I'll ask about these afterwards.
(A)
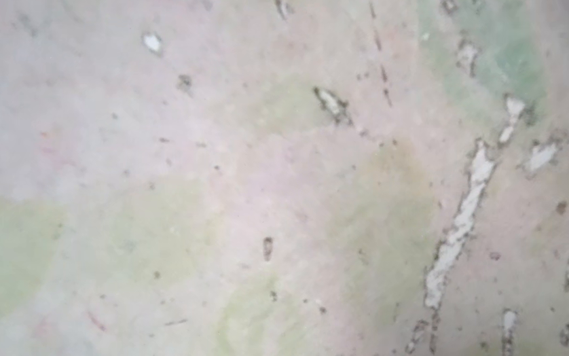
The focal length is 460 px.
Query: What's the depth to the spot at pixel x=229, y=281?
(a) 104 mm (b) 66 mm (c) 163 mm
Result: (a)
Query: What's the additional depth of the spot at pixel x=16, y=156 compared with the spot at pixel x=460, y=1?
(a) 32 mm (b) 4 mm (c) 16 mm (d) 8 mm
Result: (a)
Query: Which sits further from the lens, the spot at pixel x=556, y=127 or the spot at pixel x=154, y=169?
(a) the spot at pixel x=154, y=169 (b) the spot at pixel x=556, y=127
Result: (a)
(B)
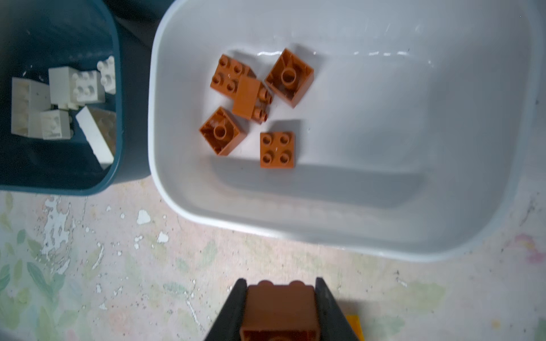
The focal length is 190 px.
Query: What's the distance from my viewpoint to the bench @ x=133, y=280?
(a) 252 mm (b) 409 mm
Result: (a)
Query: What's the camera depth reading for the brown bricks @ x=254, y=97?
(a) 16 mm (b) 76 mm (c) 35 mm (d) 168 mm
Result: (d)
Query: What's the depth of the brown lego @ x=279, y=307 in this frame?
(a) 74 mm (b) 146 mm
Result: (a)
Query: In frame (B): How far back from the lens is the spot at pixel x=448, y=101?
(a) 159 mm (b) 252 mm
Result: (a)
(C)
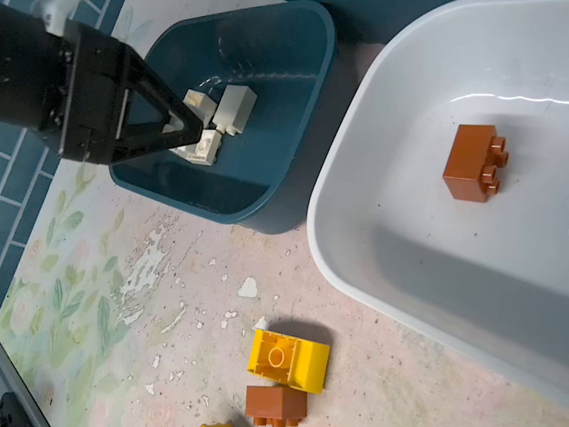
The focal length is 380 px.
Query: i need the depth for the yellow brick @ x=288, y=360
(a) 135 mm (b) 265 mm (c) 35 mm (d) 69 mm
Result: (b)
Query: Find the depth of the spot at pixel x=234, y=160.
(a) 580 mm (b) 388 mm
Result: (b)
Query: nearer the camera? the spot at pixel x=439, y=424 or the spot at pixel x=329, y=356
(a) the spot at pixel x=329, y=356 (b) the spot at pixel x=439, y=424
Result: (b)
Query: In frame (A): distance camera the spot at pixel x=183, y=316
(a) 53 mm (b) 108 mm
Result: (b)
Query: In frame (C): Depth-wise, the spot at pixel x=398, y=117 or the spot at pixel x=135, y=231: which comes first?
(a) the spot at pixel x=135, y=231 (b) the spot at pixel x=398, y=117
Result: (b)
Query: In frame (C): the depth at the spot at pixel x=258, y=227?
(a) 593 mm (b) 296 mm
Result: (b)
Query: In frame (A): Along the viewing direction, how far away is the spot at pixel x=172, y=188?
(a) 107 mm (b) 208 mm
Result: (a)
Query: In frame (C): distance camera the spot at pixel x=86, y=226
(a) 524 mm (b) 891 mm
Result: (a)
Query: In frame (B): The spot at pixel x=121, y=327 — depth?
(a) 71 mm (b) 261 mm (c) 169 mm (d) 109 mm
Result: (b)
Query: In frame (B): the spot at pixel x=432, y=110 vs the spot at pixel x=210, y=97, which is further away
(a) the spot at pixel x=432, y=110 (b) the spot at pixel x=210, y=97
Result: (b)
